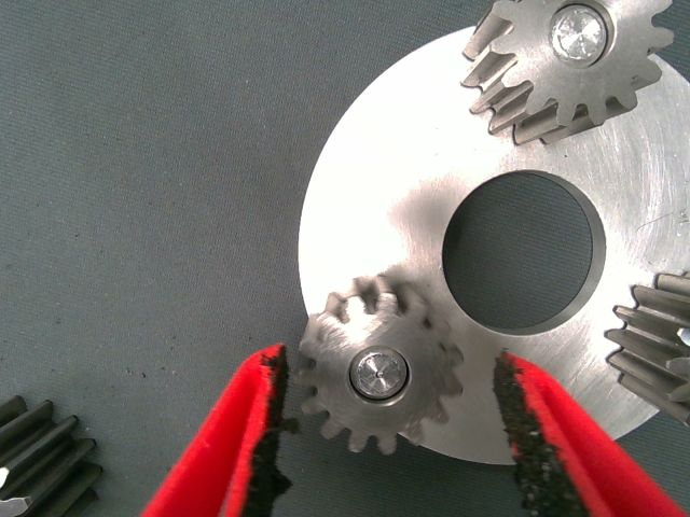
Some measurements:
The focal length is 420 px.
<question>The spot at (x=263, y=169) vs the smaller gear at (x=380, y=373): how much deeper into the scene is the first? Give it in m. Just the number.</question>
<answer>0.036</answer>
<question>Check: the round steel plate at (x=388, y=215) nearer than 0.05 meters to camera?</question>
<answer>no</answer>
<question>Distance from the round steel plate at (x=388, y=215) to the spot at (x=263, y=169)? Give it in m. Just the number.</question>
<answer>0.041</answer>
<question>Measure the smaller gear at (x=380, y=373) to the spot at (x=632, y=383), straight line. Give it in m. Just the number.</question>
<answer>0.084</answer>
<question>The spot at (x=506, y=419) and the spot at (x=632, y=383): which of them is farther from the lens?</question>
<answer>spot at (x=632, y=383)</answer>
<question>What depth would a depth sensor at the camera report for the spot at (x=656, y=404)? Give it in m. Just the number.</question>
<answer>0.115</answer>
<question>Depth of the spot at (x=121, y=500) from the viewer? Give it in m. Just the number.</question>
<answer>0.144</answer>
